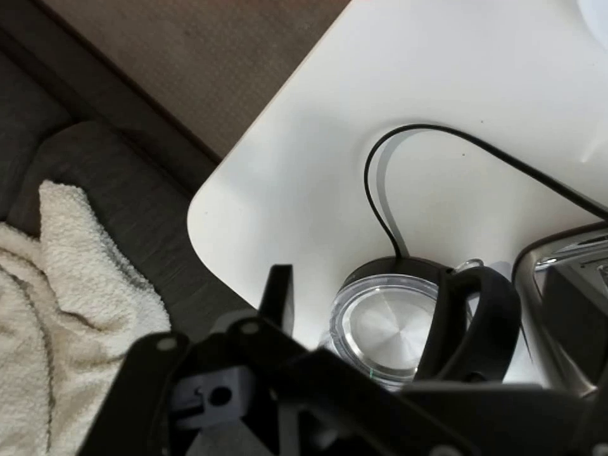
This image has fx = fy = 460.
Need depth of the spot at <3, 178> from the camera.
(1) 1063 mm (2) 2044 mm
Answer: 1
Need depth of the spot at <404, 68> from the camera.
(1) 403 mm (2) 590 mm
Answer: 1
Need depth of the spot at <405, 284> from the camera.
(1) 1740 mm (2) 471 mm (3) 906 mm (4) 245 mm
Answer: 2
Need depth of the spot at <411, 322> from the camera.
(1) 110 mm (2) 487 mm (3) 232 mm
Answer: 2
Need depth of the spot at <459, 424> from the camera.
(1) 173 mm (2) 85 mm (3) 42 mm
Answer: 2
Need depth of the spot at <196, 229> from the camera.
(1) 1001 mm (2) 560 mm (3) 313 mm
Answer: 2
